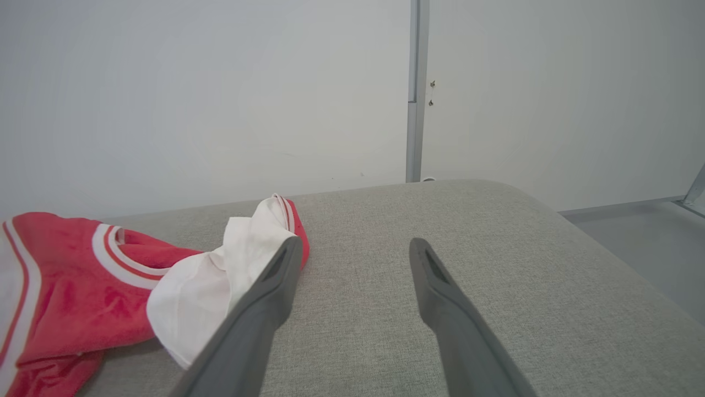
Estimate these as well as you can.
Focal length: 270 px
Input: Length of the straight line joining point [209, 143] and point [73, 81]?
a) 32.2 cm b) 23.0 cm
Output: b
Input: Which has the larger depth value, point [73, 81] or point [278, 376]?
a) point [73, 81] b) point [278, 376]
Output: a
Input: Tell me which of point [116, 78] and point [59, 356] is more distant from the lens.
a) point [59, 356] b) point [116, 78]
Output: b
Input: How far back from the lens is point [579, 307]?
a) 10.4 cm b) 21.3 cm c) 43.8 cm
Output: b
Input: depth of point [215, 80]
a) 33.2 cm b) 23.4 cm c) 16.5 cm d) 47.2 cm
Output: d
